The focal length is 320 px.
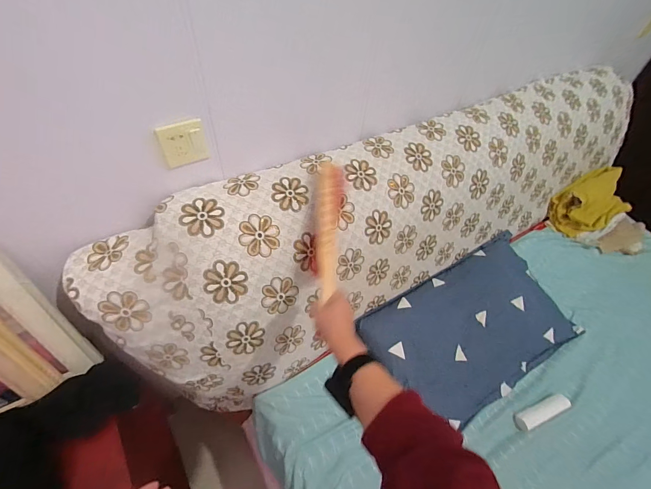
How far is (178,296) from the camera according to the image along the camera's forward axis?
62.9 centimetres

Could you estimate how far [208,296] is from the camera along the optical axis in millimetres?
639

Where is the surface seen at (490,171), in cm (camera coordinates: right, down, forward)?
(51.7, -22.9, 99.9)

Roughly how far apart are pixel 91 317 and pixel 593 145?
182.9 cm

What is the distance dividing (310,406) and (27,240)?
0.749 m

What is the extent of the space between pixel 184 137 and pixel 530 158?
1097 millimetres

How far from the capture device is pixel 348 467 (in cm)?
79.4

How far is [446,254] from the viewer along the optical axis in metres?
1.077

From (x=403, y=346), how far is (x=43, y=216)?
3.034 feet

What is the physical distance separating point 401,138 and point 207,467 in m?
1.378

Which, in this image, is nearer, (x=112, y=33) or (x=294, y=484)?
(x=112, y=33)

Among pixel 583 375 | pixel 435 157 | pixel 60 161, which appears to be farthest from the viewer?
pixel 583 375

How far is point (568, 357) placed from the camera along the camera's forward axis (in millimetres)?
1048

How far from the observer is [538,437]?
92.5cm

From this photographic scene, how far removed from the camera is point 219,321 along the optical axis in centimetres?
66.1

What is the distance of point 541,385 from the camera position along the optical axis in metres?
1.028

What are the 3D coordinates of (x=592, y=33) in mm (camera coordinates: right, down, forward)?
(1041, -822, 1240)

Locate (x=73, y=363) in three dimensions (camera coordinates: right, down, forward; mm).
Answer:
(-568, 268, 716)

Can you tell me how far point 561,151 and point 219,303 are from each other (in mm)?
1339

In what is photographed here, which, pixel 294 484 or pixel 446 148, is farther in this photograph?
pixel 446 148

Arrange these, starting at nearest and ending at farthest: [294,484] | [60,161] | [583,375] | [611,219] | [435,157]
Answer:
[60,161] → [294,484] → [435,157] → [583,375] → [611,219]

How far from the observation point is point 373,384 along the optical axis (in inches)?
18.25

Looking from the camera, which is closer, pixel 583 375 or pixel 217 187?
pixel 217 187
